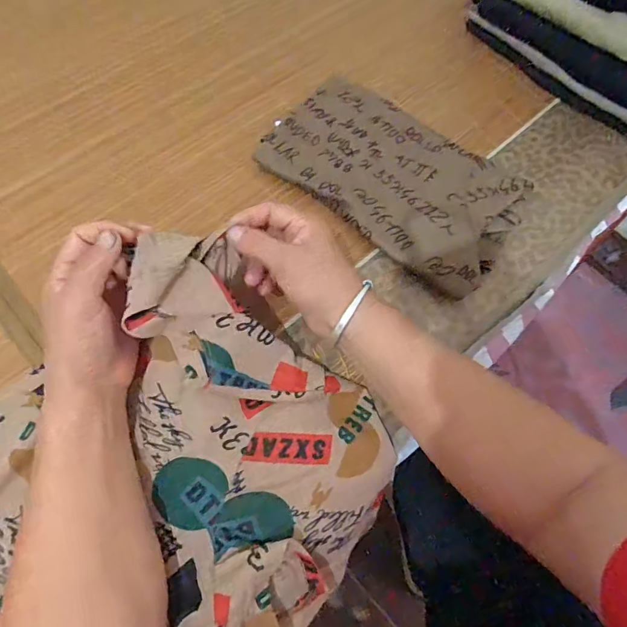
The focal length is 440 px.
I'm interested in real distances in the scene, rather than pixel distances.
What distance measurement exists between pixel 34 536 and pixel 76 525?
0.075 feet

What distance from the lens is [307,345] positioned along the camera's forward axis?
0.386 metres

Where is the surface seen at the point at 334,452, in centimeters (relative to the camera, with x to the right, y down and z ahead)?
(1.7, 10.8, 33.8)

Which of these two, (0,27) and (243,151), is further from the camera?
(0,27)

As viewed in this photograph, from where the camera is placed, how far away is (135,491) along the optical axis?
12.05 inches

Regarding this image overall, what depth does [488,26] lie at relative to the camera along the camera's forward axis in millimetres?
521

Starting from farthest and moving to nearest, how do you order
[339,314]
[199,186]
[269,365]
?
[199,186]
[269,365]
[339,314]

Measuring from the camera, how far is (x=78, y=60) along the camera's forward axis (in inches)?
20.02

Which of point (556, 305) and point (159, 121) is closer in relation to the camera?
point (159, 121)

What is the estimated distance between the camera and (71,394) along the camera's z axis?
279 mm

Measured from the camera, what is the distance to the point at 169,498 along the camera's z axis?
0.322m

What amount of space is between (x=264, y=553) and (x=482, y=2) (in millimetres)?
615

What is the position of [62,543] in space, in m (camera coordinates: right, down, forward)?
(-0.152, 0.139, 0.263)

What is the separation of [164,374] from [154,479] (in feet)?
0.258

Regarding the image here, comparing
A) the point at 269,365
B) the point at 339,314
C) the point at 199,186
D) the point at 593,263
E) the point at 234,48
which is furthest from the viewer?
the point at 593,263

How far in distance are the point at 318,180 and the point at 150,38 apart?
0.308m

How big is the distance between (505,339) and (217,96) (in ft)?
1.298

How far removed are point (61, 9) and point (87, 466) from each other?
1.876 feet

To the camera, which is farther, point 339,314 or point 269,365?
point 269,365

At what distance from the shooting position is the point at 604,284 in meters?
0.952

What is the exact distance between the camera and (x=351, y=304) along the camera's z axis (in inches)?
12.35

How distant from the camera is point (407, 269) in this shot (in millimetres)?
403

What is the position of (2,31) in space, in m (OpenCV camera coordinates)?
(-0.374, -0.338, 0.523)
